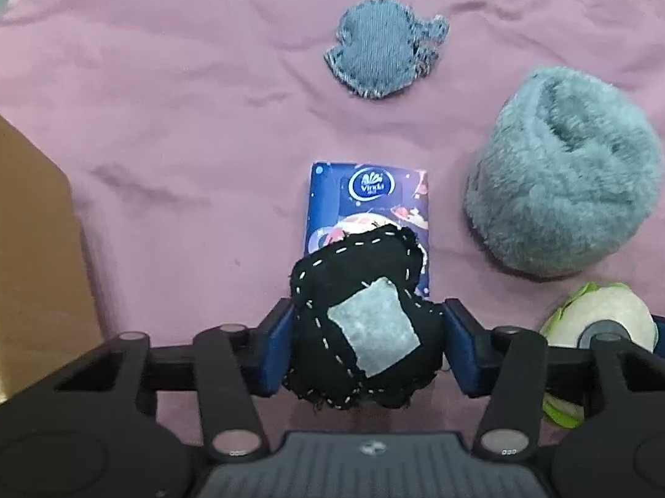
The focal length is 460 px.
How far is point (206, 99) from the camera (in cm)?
22.8
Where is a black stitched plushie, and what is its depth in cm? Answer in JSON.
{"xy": [361, 328], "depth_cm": 12.4}
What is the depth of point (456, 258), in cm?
20.5
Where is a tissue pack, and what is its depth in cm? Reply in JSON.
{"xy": [367, 198], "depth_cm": 18.9}
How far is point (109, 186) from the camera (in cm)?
20.1
